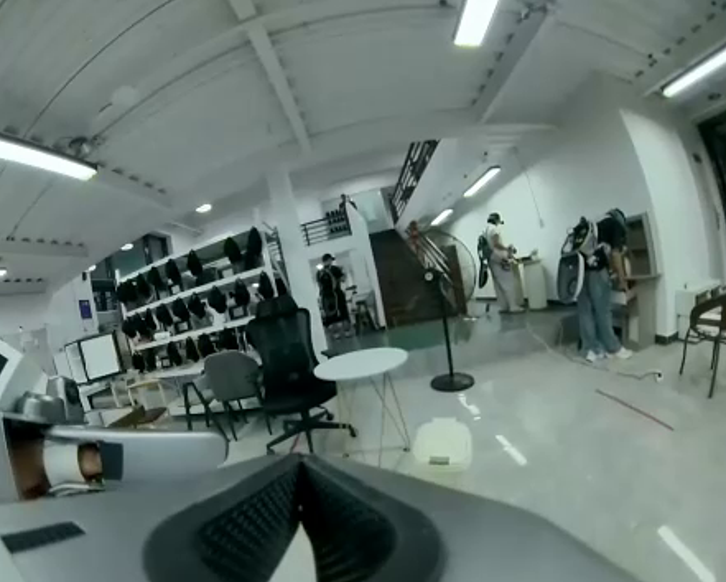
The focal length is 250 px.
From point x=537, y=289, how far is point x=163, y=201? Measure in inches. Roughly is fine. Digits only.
210
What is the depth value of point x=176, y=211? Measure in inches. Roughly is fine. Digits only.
103
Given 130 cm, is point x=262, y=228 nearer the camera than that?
no
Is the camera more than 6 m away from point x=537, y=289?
no
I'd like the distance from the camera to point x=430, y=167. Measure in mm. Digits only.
4496
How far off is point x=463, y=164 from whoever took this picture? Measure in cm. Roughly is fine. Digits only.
415
